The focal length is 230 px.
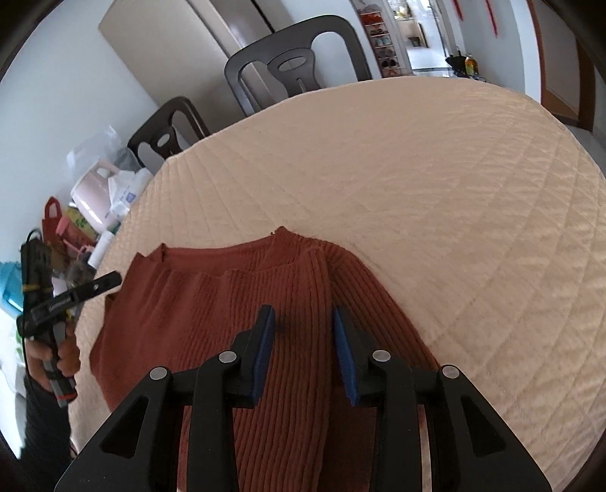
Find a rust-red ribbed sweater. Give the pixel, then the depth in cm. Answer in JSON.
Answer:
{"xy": [181, 310], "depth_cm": 18.3}

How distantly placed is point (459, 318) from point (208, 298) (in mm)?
175

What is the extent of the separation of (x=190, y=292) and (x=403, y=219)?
183mm

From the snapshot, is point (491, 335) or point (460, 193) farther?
point (460, 193)

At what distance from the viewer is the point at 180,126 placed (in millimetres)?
661

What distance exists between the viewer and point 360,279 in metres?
0.130

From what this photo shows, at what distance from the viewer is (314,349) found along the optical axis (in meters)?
0.110

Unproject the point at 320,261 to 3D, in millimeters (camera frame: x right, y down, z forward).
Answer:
(12, 3, 140)

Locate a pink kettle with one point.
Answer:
(90, 189)

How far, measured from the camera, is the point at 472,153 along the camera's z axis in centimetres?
14.7

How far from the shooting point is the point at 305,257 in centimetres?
14.9

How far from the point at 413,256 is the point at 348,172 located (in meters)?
0.104

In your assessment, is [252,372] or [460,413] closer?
[460,413]

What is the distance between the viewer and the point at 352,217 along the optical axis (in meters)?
0.168

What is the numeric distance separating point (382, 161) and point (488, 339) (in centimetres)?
16.4

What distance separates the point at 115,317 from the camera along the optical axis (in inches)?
9.14

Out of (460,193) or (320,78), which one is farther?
(320,78)

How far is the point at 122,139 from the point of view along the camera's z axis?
2.262 ft

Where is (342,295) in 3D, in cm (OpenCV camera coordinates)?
(2.4, 2.3, 13.0)
